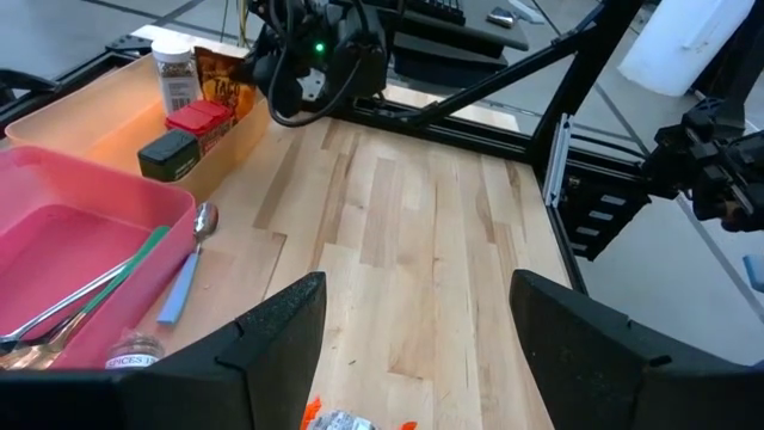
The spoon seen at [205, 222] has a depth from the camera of 42.2 centimeters.
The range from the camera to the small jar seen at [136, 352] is 28.8 centimeters.
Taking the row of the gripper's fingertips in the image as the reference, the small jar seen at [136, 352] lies below it.
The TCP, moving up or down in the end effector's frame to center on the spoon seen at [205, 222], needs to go 9.3 centimeters down.
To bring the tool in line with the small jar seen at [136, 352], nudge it left.
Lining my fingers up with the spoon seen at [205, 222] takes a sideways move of 20.8 centimeters to the left.
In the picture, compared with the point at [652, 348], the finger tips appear higher.
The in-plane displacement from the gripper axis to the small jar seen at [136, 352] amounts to 19.8 centimeters to the left and 13.8 centimeters down.
